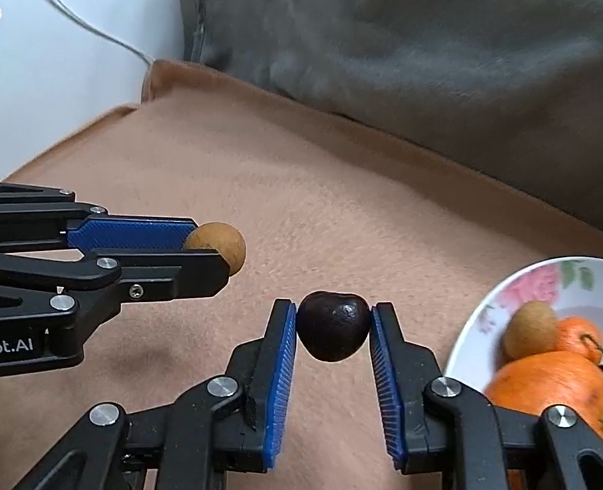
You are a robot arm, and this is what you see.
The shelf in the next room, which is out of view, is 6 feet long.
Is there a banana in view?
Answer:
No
Estimate depth: the dark cherry seen at column 333, row 326. No need to be exact. Answer in a sentence.
Answer:
The camera sees the dark cherry seen at column 333, row 326 at a depth of 12 cm.
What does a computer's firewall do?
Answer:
It monitors network traffic and blocks connections that aren't allowed.
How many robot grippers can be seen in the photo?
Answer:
Two
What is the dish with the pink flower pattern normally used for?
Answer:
Holding or serving food
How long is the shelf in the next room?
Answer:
6 feet
